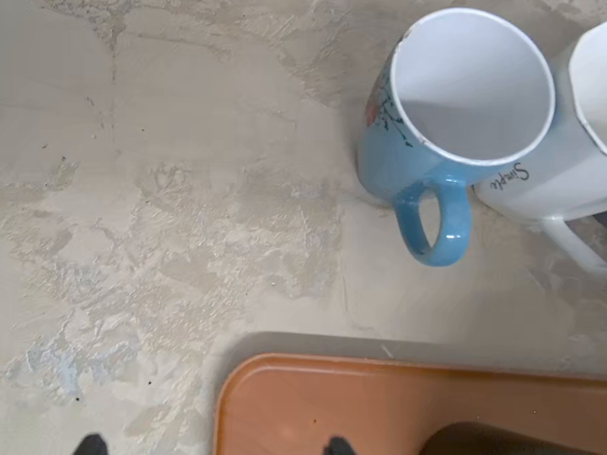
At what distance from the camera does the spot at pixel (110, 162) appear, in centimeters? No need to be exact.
30 centimeters
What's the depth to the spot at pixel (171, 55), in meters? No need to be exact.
0.32 meters
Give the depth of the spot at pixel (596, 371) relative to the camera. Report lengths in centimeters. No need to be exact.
33 centimeters
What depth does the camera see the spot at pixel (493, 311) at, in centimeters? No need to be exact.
32 centimeters
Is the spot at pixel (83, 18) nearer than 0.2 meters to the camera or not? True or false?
false
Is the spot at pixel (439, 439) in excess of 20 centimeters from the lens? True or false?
true
